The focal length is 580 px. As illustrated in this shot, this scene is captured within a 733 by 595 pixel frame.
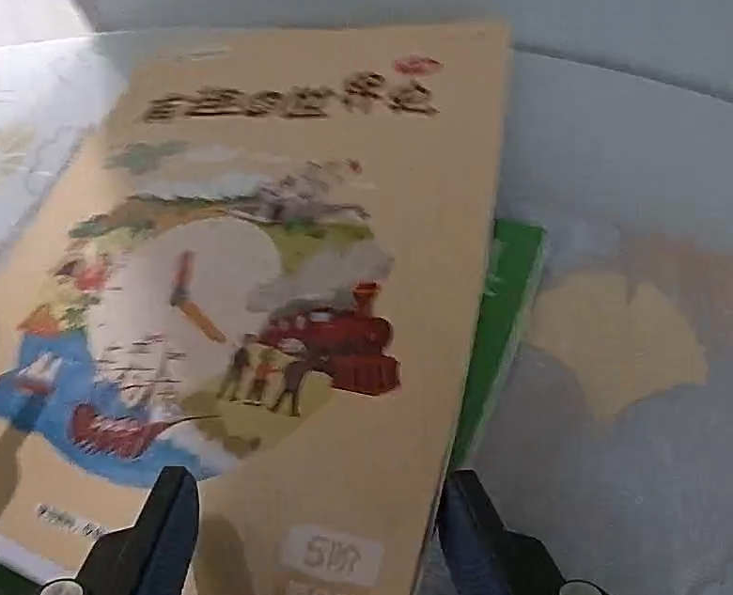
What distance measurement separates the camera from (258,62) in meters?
0.201

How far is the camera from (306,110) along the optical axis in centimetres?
17.7

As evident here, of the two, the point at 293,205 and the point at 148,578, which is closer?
the point at 148,578

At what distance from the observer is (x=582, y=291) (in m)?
0.165

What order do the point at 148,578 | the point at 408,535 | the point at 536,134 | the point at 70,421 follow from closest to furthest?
the point at 148,578 < the point at 408,535 < the point at 70,421 < the point at 536,134

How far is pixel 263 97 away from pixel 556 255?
0.108 metres

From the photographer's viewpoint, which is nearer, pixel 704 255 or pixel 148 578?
pixel 148 578

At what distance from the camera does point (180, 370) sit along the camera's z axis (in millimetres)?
134

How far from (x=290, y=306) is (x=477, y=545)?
0.073 meters

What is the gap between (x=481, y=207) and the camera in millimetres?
144

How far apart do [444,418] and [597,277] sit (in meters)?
0.079

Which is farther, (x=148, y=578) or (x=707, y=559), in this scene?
(x=707, y=559)

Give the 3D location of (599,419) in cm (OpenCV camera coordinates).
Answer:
(6.2, 3.1, 14.2)

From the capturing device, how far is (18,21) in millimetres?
1100

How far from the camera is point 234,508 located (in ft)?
0.376

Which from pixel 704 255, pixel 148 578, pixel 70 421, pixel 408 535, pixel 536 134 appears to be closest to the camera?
pixel 148 578

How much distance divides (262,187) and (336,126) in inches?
1.17

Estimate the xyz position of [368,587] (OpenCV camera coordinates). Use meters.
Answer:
(0.001, 0.056, 0.104)

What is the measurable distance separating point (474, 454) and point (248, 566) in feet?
0.205

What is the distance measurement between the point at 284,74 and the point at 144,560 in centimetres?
16.5

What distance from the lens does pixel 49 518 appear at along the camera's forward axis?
0.393 ft

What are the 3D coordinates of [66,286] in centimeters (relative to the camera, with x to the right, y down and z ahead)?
(-9.0, -0.4, 15.9)

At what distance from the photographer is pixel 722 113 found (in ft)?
0.639
